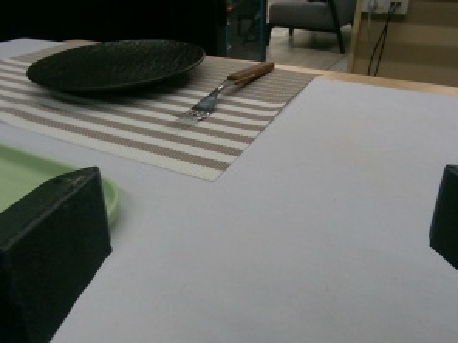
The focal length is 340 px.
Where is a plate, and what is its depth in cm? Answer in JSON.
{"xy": [115, 62], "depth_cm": 44.9}
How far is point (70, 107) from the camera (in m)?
0.350
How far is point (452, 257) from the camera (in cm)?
8.8
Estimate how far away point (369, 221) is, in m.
0.200
